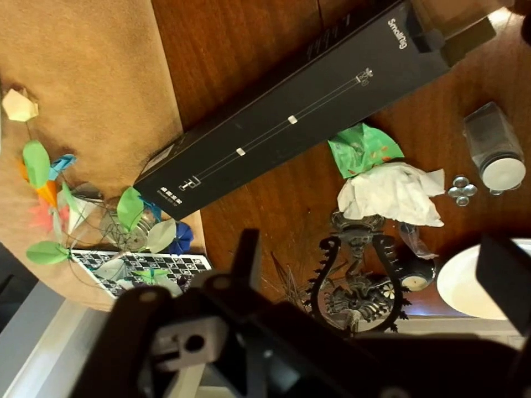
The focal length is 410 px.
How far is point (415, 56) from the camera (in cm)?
39.1
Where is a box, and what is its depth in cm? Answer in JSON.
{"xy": [375, 57], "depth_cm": 39.7}
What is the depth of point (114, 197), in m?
0.69
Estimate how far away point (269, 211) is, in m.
0.68
